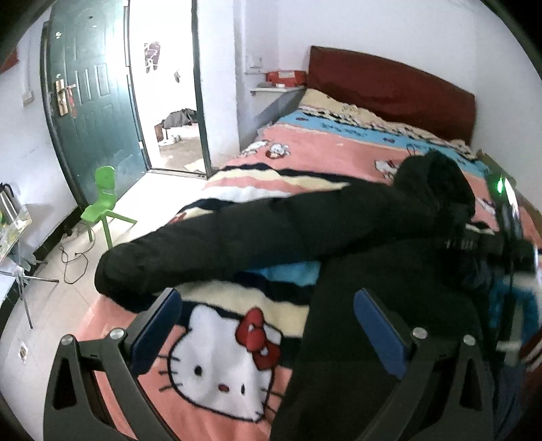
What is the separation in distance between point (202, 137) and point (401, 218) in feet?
4.397

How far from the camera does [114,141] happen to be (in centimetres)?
121.2

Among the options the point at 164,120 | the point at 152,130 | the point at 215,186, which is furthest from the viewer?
the point at 164,120

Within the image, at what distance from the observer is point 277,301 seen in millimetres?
262

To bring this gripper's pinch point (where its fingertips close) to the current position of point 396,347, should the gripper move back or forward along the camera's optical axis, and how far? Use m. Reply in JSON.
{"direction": "back", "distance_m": 0.071}

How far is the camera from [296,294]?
0.271 meters

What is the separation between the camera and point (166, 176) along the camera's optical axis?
64.50 inches

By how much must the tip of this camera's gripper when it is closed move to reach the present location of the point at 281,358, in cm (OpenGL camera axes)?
(1.5, -10.7, -6.6)

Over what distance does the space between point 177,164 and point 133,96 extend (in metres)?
0.820

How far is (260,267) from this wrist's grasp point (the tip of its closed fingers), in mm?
154

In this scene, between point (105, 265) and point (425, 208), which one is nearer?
point (105, 265)

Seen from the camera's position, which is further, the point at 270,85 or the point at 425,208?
the point at 270,85

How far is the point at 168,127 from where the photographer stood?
202.7 cm

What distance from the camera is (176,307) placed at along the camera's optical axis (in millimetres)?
100

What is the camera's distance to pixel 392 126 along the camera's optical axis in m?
1.135

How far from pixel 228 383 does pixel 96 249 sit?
136.2 cm

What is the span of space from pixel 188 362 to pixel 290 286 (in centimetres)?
16.8

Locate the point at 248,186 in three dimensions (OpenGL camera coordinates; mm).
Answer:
(-48, 101, -484)

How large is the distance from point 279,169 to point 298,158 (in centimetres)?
10.9

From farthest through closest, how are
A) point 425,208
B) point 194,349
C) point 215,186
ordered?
point 215,186 > point 425,208 > point 194,349

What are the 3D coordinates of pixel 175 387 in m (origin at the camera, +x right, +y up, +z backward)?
(-0.105, -0.179, -0.167)

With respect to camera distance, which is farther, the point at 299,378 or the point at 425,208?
the point at 425,208

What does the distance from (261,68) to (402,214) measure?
1.375 m

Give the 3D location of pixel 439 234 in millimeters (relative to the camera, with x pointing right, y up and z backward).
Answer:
(367, -11, -337)

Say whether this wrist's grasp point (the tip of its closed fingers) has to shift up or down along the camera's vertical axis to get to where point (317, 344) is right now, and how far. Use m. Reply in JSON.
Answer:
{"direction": "down", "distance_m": 0.086}

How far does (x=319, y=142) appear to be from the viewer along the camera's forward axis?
0.762 metres

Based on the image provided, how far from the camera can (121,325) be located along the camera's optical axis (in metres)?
0.215
